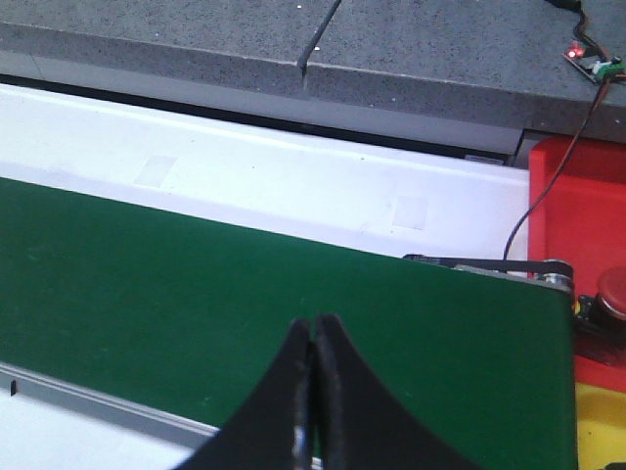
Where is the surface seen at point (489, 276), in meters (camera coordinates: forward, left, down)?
(0.336, -0.125, 0.037)

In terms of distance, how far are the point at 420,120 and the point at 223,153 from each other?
0.218 metres

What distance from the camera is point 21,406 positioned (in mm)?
367

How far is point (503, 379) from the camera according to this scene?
29.1 centimetres

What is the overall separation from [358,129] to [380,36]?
0.098 meters

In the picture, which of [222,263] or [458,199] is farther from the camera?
[458,199]

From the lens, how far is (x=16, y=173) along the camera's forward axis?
536mm

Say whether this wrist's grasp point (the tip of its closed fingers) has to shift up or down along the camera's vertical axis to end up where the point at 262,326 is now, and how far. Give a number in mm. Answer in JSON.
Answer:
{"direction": "down", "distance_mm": 37}

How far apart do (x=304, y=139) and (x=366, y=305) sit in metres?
0.275

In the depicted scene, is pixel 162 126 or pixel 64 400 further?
pixel 162 126

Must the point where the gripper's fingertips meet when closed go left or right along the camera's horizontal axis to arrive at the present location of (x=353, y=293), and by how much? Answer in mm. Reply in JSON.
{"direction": "right", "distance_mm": 27}

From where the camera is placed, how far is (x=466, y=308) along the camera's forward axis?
32.2cm

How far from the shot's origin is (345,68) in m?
0.468

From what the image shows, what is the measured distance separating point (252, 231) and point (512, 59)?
0.992ft

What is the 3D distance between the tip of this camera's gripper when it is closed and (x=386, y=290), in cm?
22.4

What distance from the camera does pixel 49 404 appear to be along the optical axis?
367mm

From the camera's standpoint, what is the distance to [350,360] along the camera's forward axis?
89 millimetres

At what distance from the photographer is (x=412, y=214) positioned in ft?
1.545

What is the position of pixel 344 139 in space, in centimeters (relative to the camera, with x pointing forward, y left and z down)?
(55.5, -4.0, -9.7)

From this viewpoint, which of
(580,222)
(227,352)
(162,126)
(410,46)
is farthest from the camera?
(162,126)

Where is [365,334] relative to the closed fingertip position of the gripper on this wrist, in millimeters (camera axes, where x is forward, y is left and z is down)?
(198, -33, 40)

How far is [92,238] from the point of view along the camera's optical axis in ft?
1.243

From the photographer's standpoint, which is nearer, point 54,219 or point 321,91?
point 54,219

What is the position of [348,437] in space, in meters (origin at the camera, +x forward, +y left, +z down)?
(0.067, -0.005, 0.029)

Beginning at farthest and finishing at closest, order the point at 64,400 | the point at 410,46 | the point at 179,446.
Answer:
the point at 410,46 → the point at 64,400 → the point at 179,446

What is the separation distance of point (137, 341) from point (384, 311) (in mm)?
165

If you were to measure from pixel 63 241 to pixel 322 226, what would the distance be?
0.223 metres
